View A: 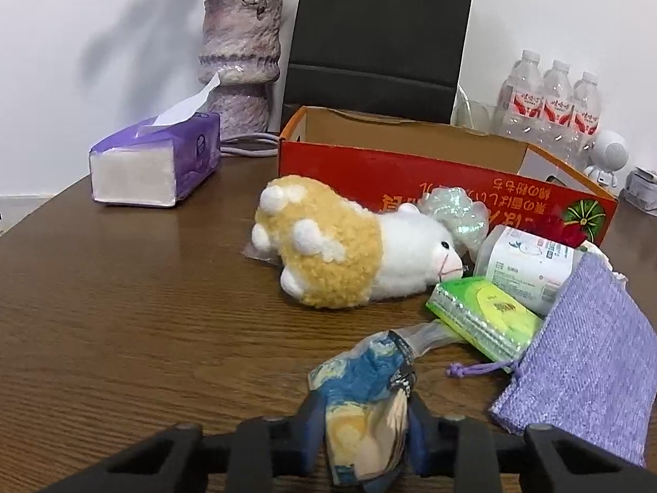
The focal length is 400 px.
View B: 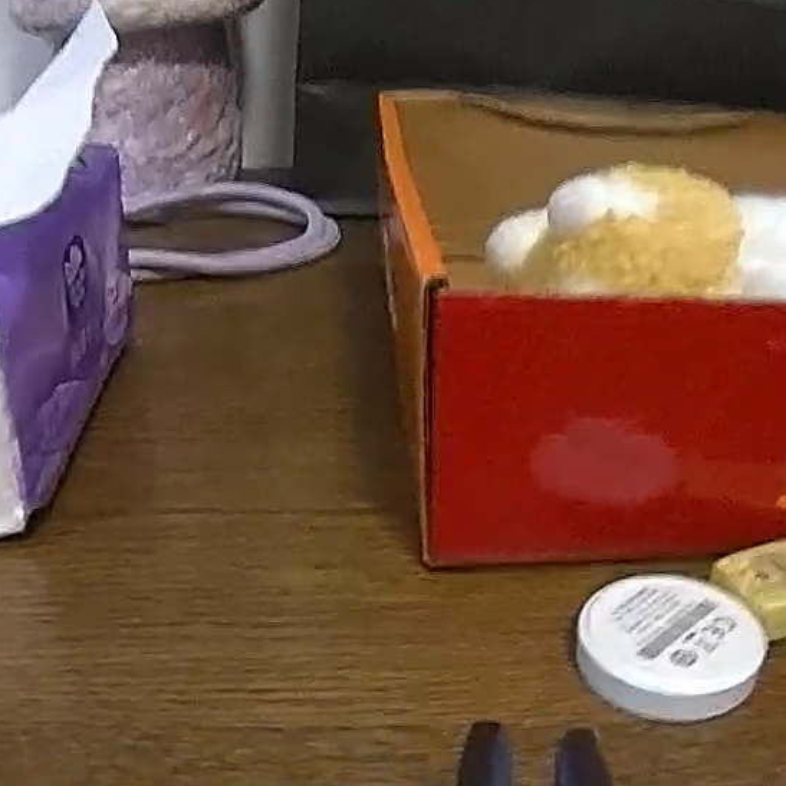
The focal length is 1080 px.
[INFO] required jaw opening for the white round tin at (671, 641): 4.0 centimetres
